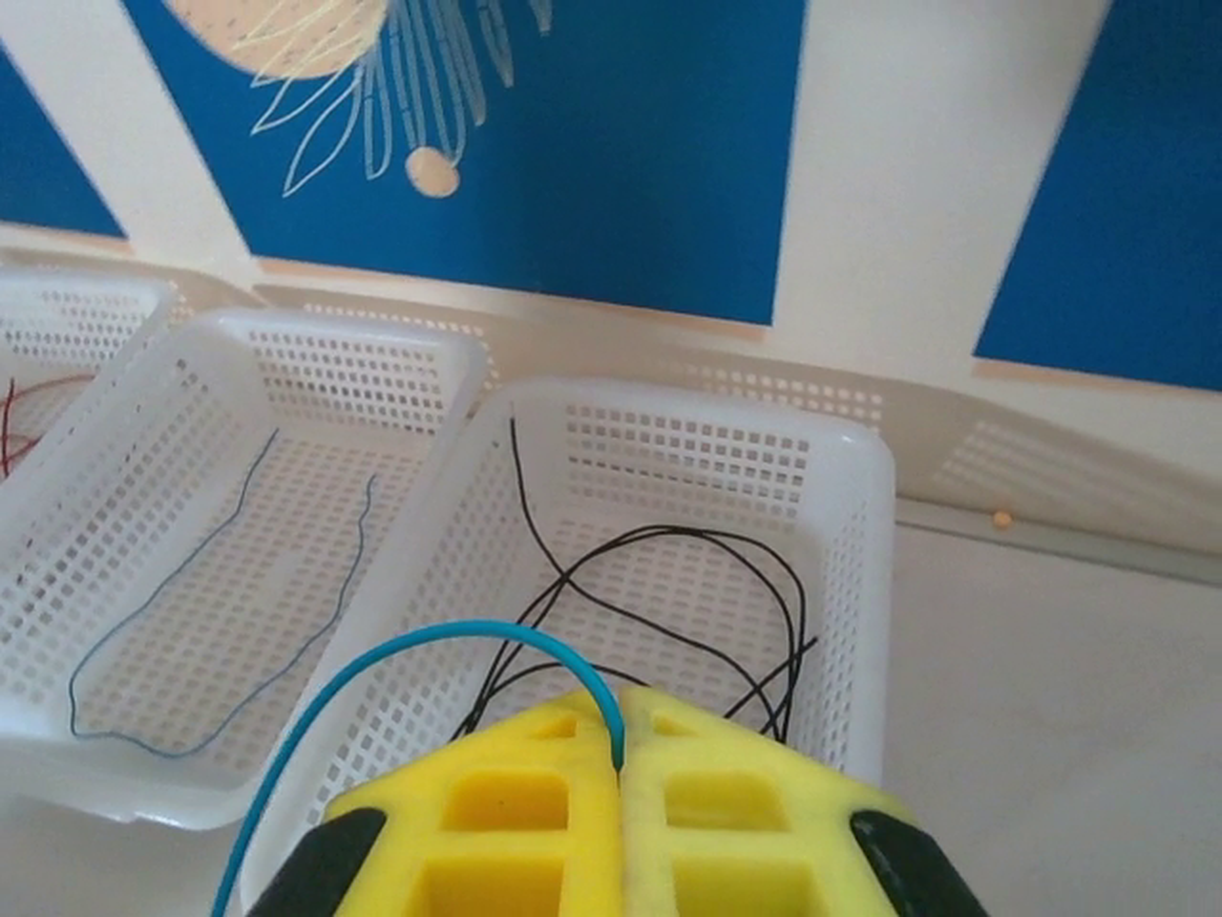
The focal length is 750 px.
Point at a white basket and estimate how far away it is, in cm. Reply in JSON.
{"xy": [363, 400], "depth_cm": 60.4}
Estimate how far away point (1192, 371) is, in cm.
42.5
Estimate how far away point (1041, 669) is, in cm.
46.4
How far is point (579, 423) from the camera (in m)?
0.521
